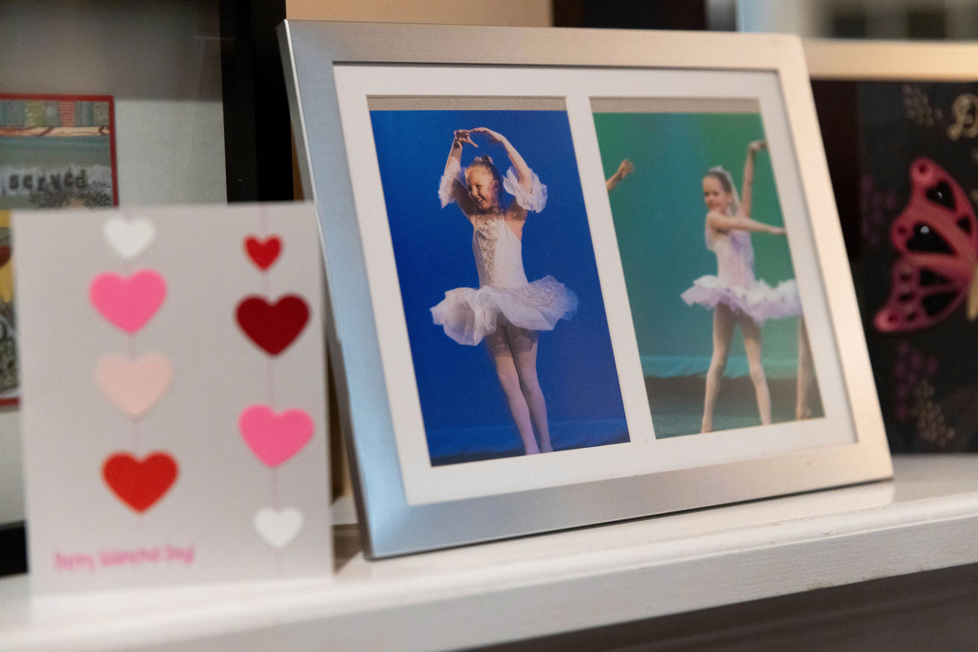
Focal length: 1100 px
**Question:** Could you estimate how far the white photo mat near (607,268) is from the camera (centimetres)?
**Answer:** Approx. 53 cm.

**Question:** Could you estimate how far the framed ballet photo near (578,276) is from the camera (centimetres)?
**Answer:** Approx. 52 cm.

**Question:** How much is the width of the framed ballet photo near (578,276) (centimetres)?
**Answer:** Approx. 32 cm.

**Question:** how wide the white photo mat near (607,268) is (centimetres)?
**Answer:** Approx. 26 cm.

